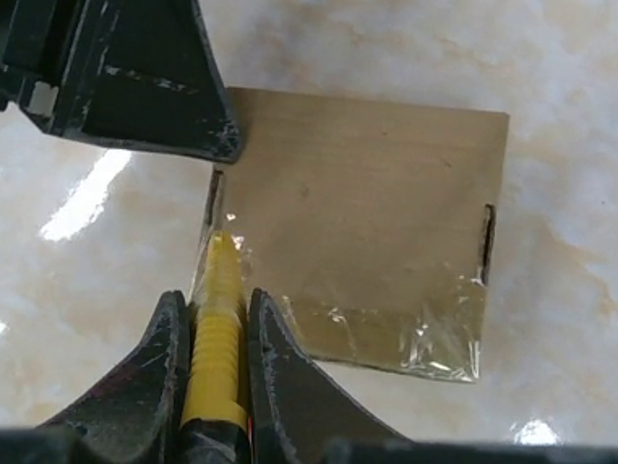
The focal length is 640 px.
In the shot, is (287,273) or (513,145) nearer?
(287,273)

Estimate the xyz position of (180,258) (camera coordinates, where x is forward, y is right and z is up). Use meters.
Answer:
(0.314, -0.064, -0.013)

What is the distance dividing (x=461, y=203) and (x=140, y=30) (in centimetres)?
13.1

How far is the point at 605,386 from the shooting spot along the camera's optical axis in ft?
0.951

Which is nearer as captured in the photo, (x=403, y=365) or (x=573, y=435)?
(x=403, y=365)

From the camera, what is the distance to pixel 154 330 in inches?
4.56

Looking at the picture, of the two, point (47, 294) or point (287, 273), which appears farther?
point (47, 294)

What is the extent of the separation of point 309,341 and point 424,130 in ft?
0.301

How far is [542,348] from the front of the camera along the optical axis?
0.965 ft

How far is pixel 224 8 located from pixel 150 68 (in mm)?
137

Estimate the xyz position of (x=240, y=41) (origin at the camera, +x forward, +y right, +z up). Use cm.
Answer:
(32.2, -3.5, 9.8)

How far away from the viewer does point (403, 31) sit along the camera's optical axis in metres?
0.315

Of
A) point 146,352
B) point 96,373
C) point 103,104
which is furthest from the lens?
point 96,373

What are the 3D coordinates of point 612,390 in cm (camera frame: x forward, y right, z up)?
(29.0, 13.1, -6.8)

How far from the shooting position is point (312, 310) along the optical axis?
245 mm

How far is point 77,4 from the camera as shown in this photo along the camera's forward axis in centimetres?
17.3

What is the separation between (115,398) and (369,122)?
7.26 inches

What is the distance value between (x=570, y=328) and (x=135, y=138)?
0.676 ft

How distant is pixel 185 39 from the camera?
206 millimetres

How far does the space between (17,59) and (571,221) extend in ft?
0.792

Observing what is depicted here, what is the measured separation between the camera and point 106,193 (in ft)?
1.055

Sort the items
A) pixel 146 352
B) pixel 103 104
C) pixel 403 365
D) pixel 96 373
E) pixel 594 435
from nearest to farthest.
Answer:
1. pixel 146 352
2. pixel 103 104
3. pixel 403 365
4. pixel 594 435
5. pixel 96 373

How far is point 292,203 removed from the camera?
0.822 ft
